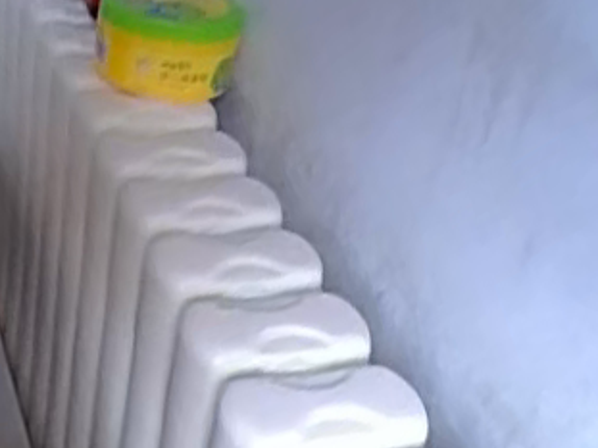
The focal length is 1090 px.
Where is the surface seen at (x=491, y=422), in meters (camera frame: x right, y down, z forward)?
(0.087, 0.091, 0.512)

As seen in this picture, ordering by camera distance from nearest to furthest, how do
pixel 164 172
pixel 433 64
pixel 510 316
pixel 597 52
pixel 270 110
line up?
pixel 597 52 → pixel 510 316 → pixel 433 64 → pixel 164 172 → pixel 270 110

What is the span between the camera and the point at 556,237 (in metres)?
0.466

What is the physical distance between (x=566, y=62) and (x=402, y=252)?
0.161m

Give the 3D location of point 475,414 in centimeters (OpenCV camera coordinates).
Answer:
(8.2, 8.9, 52.1)

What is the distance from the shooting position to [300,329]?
1.773ft

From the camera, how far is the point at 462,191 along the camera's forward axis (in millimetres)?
530

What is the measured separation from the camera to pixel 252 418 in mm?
479

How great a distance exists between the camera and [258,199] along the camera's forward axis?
25.60 inches

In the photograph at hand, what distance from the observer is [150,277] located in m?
0.572

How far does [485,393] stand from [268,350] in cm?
10.2

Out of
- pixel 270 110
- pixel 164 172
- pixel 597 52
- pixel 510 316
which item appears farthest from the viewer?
pixel 270 110

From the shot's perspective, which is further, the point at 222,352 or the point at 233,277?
the point at 233,277

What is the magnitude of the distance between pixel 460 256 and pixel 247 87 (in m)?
0.274

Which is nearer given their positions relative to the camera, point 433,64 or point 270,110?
point 433,64

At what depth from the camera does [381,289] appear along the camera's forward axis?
0.604 m

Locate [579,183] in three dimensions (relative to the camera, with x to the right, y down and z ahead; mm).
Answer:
(112, -16, 451)

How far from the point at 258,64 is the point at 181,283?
232 mm

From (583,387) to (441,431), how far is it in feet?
0.345

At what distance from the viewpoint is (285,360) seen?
51.8 centimetres

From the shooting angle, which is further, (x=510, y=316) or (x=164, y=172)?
(x=164, y=172)

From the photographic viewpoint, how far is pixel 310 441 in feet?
1.553

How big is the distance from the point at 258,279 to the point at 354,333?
6.3 cm
